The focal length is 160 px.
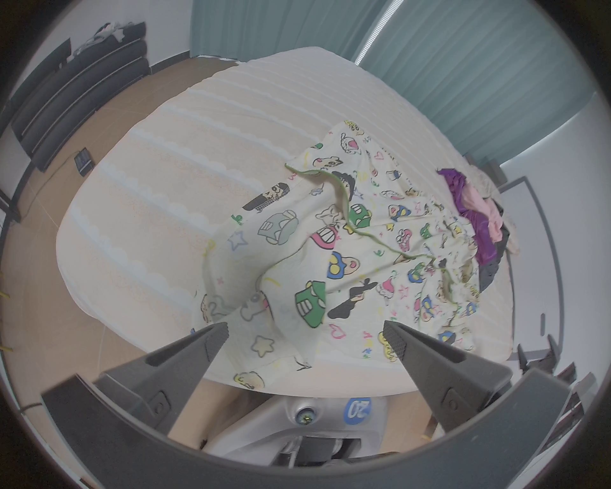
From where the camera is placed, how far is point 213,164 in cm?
18.8

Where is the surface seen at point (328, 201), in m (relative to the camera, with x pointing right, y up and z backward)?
(0.031, 0.056, -0.210)

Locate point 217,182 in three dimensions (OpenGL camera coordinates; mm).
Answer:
(-108, 76, -183)

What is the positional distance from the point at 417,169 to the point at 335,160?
1.000 ft

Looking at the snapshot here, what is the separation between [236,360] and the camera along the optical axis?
0.127 m

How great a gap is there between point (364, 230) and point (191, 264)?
0.700 ft

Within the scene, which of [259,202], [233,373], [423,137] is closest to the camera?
[233,373]

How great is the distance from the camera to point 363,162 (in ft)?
0.857

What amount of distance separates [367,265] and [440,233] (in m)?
0.246

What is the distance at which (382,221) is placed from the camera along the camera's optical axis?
9.42 inches

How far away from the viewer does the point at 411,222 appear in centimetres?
26.5

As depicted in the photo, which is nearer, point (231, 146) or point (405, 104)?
point (231, 146)

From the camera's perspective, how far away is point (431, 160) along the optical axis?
0.464 meters

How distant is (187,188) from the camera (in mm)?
167

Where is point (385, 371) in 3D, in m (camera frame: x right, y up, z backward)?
(0.112, -0.177, -0.179)

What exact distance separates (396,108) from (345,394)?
3.097 ft

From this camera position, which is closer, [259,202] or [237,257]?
[237,257]

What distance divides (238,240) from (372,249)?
170 millimetres

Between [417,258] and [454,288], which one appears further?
[454,288]

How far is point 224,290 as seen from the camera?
0.491 ft

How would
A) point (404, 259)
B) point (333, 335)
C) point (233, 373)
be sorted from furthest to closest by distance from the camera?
point (404, 259) > point (333, 335) > point (233, 373)

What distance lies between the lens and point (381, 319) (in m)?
0.195

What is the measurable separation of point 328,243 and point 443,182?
1.881 ft
